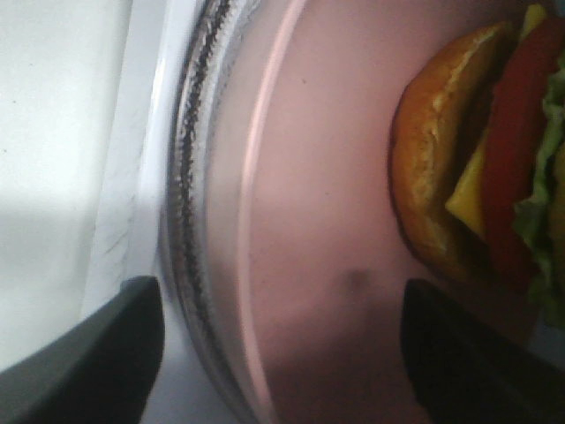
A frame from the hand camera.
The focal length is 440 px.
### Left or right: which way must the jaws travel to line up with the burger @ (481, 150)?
right

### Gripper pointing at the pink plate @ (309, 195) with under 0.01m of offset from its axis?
no

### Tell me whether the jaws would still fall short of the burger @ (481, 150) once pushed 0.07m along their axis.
no

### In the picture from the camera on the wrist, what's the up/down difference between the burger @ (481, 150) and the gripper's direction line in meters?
up 0.036

